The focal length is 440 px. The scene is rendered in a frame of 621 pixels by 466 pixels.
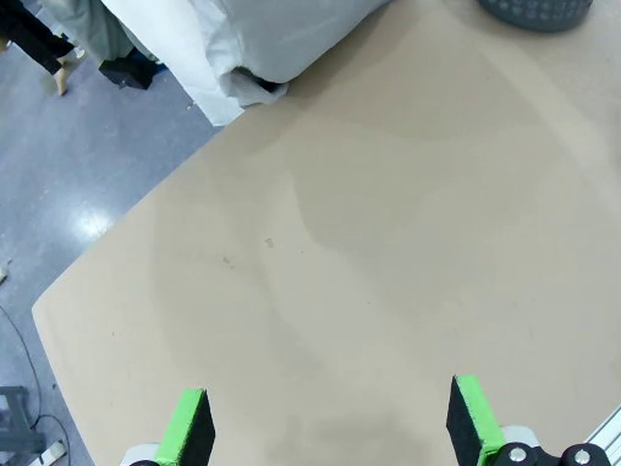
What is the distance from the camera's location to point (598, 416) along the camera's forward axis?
36.1cm

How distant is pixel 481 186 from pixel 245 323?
0.311 meters

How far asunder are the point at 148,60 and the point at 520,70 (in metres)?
1.839

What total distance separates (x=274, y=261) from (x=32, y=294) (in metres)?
1.688

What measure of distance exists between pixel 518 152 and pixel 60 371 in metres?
0.674

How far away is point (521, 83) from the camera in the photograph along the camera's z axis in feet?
1.650

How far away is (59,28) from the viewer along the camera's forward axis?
219.2 cm

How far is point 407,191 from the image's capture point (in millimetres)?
497

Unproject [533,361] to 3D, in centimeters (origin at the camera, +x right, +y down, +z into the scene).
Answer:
(23.0, 12.8, 40.0)

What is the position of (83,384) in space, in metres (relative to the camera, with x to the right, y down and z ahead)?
(-0.309, 0.207, 0.526)

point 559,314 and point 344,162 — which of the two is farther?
point 344,162

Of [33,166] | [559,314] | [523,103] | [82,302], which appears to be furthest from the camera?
[33,166]

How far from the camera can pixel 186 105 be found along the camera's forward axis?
176.5 centimetres

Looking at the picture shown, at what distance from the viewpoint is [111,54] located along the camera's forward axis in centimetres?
183.0

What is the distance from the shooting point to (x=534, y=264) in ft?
1.417

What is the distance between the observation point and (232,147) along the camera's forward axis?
0.580 m

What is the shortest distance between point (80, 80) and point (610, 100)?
2.372 metres

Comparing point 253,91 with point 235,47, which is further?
point 253,91

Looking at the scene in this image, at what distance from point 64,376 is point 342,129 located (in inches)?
20.23

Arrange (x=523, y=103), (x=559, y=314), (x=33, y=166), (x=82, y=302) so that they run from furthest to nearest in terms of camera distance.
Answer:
(x=33, y=166), (x=82, y=302), (x=523, y=103), (x=559, y=314)

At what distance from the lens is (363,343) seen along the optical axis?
45.5 cm

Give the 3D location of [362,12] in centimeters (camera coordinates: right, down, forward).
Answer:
(7.7, -31.4, 57.6)
